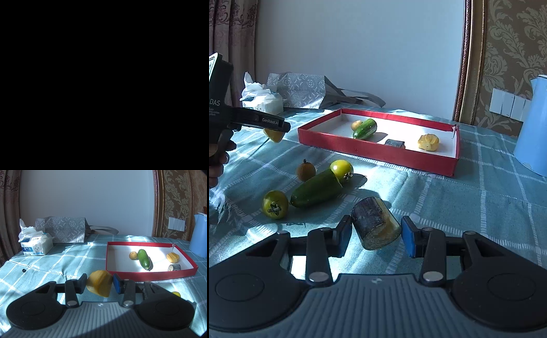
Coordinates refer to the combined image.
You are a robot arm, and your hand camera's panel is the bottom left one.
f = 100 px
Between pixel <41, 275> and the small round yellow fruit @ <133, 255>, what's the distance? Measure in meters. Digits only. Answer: 0.29
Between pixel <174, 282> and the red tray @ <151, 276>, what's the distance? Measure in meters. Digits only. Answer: 0.08
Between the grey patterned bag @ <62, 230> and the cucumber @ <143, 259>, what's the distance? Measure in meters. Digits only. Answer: 0.38
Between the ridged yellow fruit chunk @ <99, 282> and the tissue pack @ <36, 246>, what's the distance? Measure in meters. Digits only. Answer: 0.32
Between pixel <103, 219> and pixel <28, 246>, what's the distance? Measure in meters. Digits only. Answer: 0.53
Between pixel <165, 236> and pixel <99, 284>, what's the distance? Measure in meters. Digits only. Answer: 0.68
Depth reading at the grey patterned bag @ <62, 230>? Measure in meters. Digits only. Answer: 0.43
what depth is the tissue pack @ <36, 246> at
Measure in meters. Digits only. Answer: 0.32
